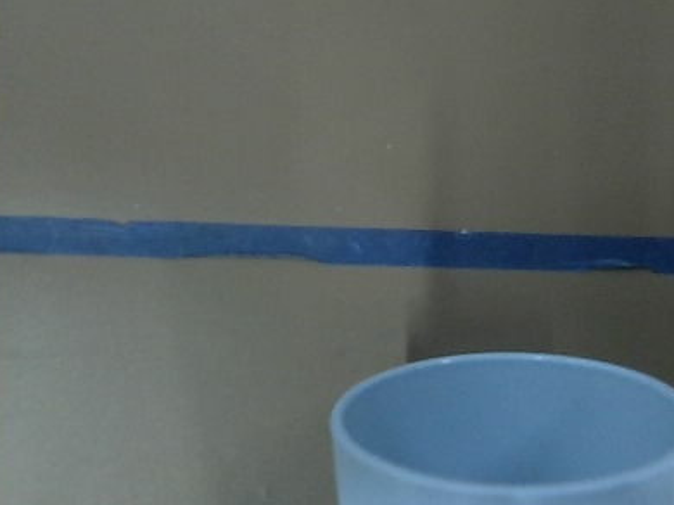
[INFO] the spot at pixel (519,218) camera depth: 21 centimetres.
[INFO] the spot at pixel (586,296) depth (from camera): 21 centimetres.
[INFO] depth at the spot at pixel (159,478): 22 centimetres.
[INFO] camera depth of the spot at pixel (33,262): 22 centimetres.
